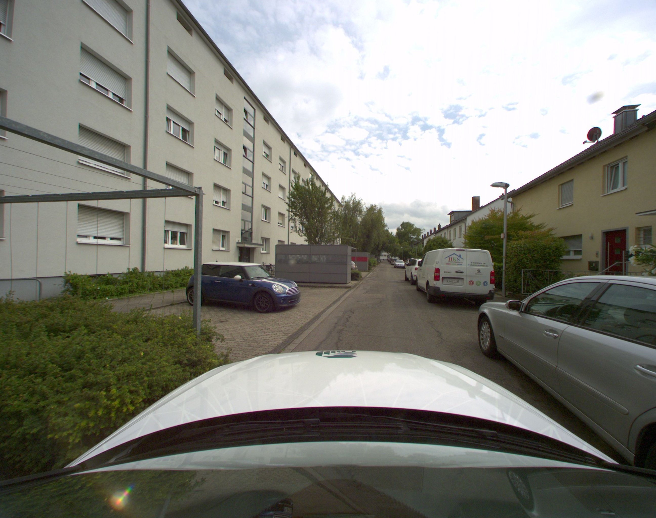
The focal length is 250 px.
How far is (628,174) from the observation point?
352 inches

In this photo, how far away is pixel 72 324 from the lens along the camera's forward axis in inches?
103

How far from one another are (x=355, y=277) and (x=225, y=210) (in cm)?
998

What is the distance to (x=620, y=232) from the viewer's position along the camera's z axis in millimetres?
9357

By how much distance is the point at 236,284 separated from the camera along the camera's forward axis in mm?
7458

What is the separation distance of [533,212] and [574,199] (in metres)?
3.25

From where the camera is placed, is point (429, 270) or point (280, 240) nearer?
point (429, 270)

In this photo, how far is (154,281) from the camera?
1003 centimetres

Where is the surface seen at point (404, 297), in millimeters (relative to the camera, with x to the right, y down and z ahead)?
(2793, 1546, 9563)

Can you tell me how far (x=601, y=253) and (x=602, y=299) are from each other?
11.8 metres

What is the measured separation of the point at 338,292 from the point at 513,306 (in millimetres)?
8538

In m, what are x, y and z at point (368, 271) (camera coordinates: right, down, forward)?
(4.33, 1.61, 29.64)

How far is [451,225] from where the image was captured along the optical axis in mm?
32962

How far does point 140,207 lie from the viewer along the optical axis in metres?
10.7

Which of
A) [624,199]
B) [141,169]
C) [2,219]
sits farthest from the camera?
[624,199]

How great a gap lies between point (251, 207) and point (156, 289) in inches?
435

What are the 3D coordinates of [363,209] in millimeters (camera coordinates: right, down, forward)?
(5639, -8753, 45590)

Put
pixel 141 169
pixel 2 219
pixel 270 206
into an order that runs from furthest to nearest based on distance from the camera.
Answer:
pixel 270 206
pixel 2 219
pixel 141 169

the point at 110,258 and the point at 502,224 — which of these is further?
the point at 502,224

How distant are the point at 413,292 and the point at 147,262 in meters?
12.2

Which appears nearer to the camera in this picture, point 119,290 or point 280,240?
point 119,290

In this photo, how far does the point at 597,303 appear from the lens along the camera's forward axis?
2.12m

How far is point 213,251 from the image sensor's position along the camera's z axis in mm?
15345
